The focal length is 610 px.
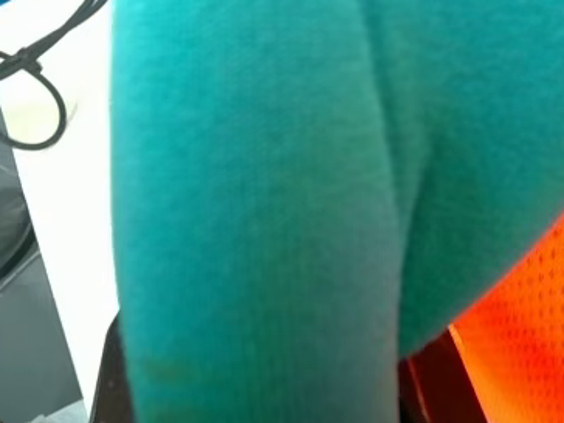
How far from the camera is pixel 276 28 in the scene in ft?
0.161

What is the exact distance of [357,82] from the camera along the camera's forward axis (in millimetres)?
53

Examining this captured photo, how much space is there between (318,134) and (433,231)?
1.6cm

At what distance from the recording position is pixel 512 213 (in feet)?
0.199

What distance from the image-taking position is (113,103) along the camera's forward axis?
5.1 cm

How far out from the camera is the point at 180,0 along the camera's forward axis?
0.047 meters

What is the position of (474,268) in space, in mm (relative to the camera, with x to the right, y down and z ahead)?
(19, 6, 63)

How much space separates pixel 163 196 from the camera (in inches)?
1.94

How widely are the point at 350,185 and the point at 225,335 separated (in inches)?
0.65

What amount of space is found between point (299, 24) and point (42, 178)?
0.430 m

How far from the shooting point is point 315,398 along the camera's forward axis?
0.182 ft

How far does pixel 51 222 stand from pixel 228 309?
1.287 ft

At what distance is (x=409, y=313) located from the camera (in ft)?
0.207

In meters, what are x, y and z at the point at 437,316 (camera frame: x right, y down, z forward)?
(0.016, 0.011, 0.065)

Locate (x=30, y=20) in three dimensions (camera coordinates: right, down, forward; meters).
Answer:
(-0.266, -0.202, 0.610)

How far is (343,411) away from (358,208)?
0.062 ft

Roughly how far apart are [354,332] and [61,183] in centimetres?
41.6

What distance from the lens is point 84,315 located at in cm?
35.6
